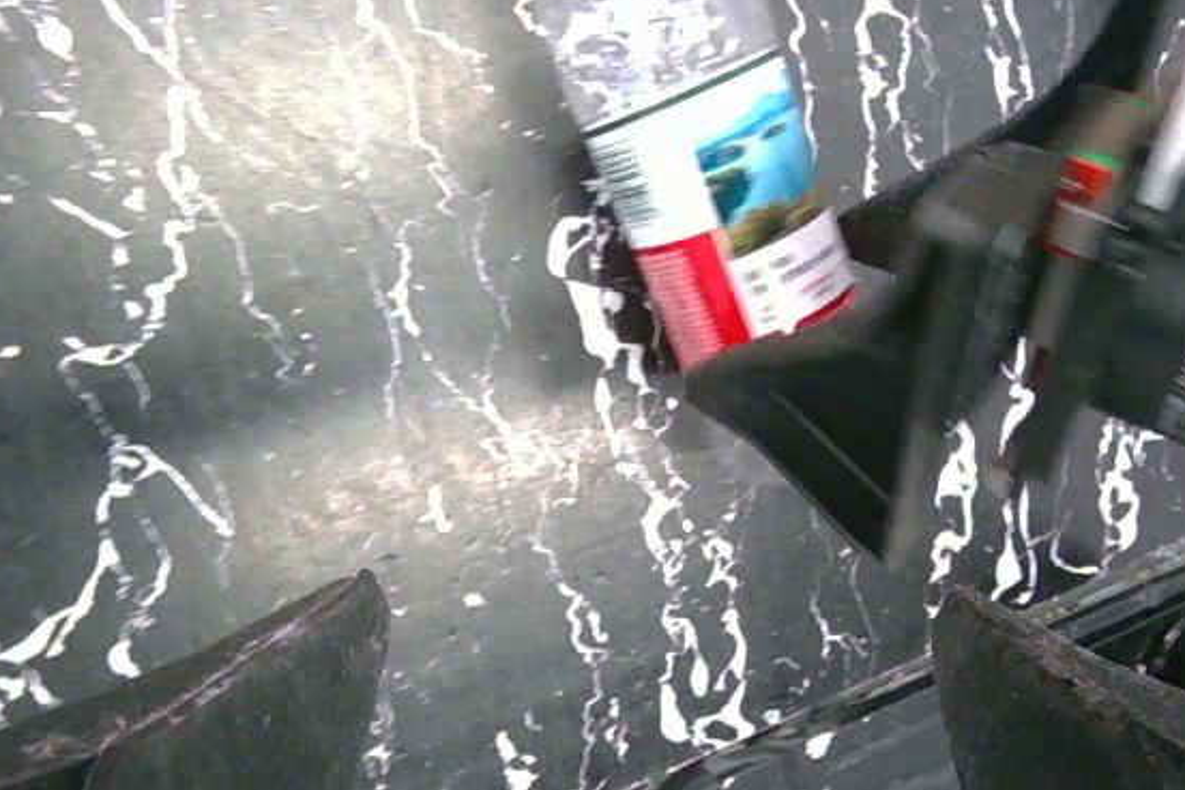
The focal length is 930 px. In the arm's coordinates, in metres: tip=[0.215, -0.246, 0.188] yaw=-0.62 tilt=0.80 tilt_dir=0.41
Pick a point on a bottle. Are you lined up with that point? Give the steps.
Bottle: pixel (660, 31)
Where the gripper would land if lowered straight down: (413, 449)
Offset right in the image ≈ 0.084 m
Offset up in the image ≈ 0.132 m
Image right, in the arm's axes = (cos(yaw), sin(yaw)) = (cos(-0.62), sin(-0.62)) = (0.814, -0.581)
Image up, in the arm's axes = (-sin(yaw), cos(yaw)) = (0.581, 0.814)
Move = offset right * image right + offset up * image up = 0.084 * (0.814, -0.581) + 0.132 * (0.581, 0.814) = (0.145, 0.059) m
Target = tip + move = (0.215, -0.246) + (0.145, 0.059) = (0.360, -0.187) m
Length of the move = sqrt(0.145^2 + 0.059^2) = 0.157 m
Lined up (within 0.02 m)? 0.157 >= 0.02, so no
